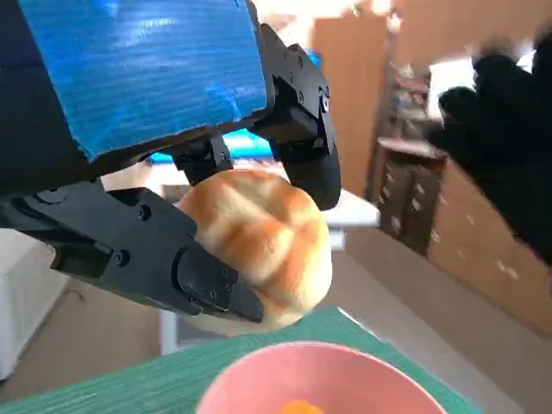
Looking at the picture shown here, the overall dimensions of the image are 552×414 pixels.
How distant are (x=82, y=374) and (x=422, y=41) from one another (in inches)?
113.08

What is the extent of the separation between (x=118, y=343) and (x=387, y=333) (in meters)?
1.31

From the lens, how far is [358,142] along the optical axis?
3.09 meters

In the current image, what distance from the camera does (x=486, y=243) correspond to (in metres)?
2.07

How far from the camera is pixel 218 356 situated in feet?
1.46

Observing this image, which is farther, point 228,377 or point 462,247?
point 462,247

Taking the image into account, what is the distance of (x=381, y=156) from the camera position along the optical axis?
311.3 cm

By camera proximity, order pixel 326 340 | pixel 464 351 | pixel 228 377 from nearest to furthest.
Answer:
pixel 228 377 → pixel 326 340 → pixel 464 351

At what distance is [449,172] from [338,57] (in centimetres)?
137.7

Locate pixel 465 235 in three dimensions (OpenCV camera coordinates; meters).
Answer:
(1.255, 0.176, 2.215)

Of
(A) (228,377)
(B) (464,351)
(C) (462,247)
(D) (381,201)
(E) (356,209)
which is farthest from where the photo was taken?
(D) (381,201)

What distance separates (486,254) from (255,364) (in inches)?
86.98

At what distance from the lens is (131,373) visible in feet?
1.32

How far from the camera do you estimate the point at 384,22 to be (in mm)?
2851

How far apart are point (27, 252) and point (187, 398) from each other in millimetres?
1512

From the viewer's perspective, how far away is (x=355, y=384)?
32.2cm

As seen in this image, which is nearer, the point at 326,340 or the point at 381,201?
the point at 326,340

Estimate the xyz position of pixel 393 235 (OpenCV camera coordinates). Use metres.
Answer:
(1.035, 0.226, 2.942)

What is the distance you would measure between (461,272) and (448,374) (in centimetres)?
96.0

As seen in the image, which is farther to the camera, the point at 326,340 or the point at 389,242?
the point at 389,242

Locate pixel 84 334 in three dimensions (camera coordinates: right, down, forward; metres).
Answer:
(-0.894, 0.589, 1.576)

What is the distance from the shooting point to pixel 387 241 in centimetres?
306.9

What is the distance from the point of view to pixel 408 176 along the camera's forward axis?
276.3cm
